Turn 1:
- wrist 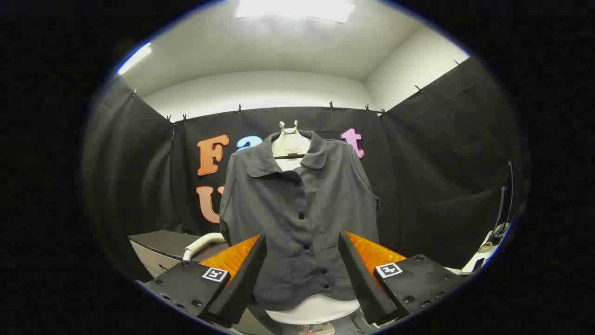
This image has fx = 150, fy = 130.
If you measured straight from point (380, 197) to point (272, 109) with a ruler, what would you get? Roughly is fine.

50 inches

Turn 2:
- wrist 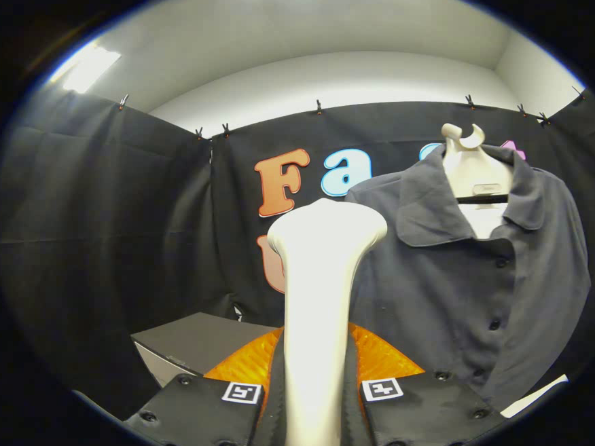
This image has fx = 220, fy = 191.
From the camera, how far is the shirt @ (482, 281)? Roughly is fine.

8 inches

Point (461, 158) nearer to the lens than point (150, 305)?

yes

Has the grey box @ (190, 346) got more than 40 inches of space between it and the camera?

no

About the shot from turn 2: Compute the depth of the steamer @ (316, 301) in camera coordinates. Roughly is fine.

4 inches

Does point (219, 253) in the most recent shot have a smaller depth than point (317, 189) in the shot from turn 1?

no

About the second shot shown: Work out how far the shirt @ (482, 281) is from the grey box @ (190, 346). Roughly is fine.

25 inches

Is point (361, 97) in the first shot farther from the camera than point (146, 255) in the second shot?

yes

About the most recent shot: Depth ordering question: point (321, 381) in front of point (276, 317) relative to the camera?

yes

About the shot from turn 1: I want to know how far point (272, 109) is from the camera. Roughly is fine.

49 inches

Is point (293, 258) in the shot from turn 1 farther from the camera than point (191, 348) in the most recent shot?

no

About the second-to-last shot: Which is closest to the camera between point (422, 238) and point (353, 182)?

point (353, 182)

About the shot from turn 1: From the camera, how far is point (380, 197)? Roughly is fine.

42 inches

